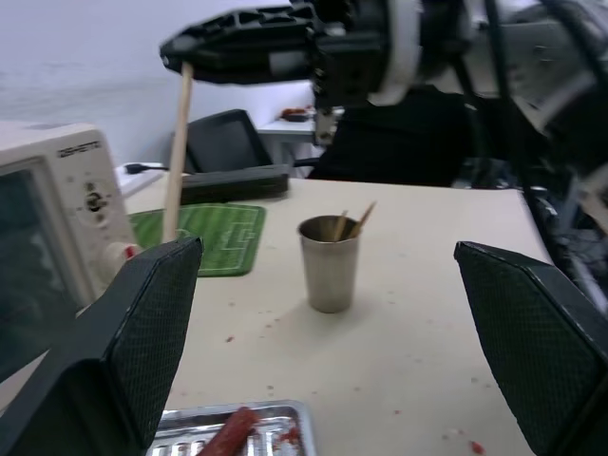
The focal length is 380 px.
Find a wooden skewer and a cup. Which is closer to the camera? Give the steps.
Wooden skewer: at (178, 153), depth ≈ 18.6 cm
Cup: at (330, 262), depth ≈ 35.4 cm
Comparison: 18.6 < 35.4
Closer: wooden skewer
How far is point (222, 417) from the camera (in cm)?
26.1
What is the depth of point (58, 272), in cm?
27.5
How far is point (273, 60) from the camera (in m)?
0.184
